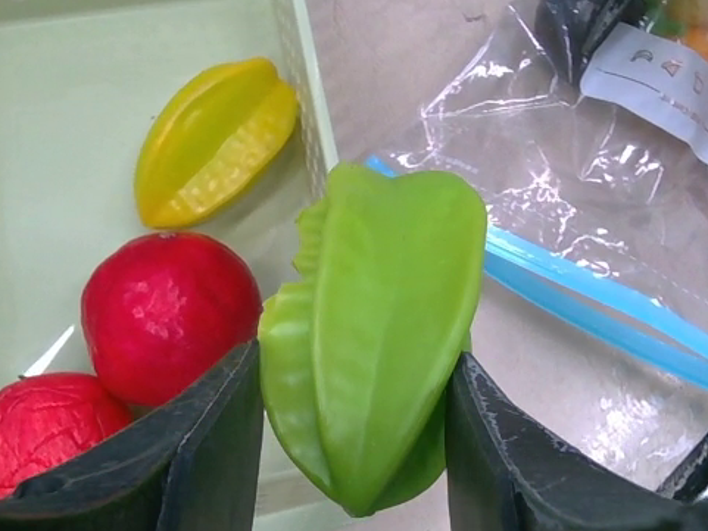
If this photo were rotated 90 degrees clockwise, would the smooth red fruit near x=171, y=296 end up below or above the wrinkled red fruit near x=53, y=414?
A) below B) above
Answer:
A
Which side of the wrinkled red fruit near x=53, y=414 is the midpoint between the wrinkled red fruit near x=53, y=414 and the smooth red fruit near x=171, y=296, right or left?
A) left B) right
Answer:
B
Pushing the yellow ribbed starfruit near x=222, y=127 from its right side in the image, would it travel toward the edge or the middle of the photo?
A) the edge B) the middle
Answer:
A
